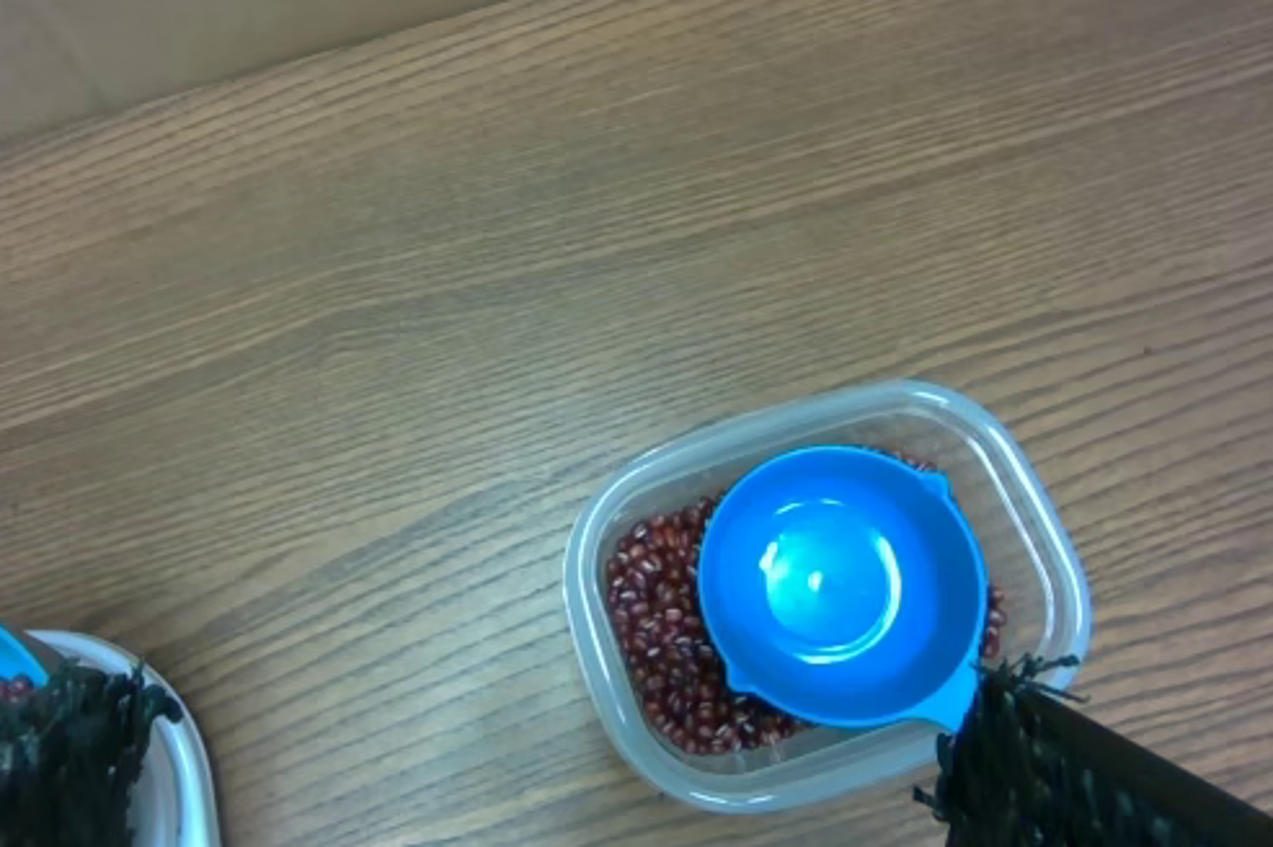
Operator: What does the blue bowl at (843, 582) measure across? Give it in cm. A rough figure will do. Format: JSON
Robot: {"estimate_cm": 9}
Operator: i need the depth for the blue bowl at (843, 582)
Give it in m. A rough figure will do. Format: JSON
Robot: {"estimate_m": 0.29}
